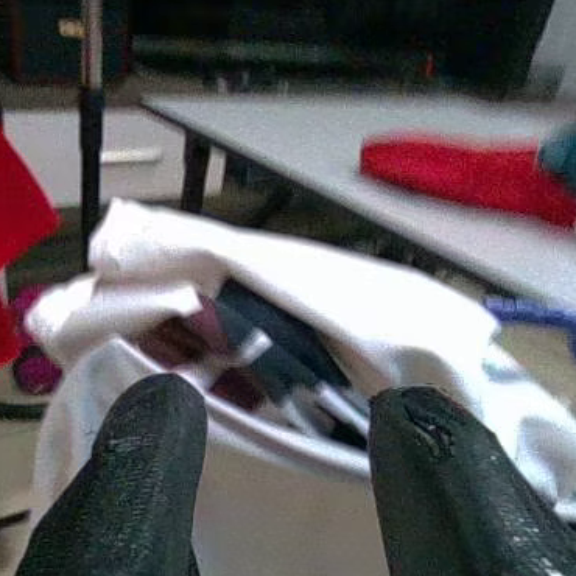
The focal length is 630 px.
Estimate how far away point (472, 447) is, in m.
0.074
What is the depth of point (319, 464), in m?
0.226
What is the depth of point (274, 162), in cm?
65.5
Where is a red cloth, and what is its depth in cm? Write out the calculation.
Position in the image: (464, 172)
Opposite edges: (364, 145), (569, 191)
Size in pixels = √((569 − 364)² + (191 − 145)²) = 210 px
Actual size ≈ 19.9 cm
Distance from the camera = focal length × actual size ÷ size in pixels = 630 × 19.9 ÷ 210 = 59.7 cm
